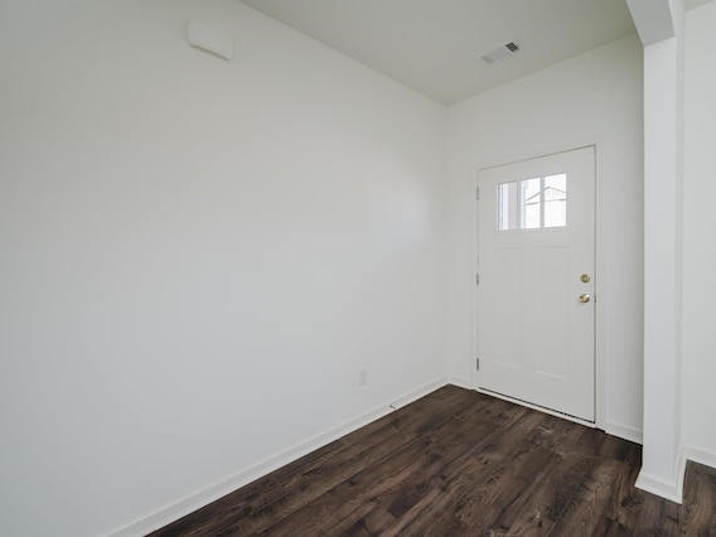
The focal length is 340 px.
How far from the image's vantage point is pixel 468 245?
330 cm

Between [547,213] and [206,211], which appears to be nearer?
[206,211]

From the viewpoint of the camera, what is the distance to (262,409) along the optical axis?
2.12 m

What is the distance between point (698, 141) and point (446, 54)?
175 cm

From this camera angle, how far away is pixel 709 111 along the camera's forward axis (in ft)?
6.54

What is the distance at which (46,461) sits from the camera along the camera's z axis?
148 cm

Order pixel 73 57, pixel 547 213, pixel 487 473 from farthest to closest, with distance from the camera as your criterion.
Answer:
pixel 547 213, pixel 487 473, pixel 73 57

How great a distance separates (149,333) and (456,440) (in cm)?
208

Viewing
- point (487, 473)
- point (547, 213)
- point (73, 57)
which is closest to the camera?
point (73, 57)

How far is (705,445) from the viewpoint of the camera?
2040 millimetres

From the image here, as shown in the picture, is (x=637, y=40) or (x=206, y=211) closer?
(x=206, y=211)

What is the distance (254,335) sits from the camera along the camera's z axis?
209cm

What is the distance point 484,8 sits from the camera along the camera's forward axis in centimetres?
205

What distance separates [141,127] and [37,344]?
3.49 feet

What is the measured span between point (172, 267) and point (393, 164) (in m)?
1.95

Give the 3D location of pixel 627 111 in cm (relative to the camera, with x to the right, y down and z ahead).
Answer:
(191, -111, 231)

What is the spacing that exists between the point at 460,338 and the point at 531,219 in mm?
1325

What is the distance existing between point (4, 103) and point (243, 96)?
3.39ft

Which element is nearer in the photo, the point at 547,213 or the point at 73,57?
the point at 73,57

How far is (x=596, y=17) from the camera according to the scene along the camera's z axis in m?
2.10

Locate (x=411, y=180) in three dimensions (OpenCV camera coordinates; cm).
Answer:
(50, -81, 311)

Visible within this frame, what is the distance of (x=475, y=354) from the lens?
10.7ft

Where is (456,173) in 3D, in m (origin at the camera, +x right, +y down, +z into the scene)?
(1.01, -0.97, 3.40)
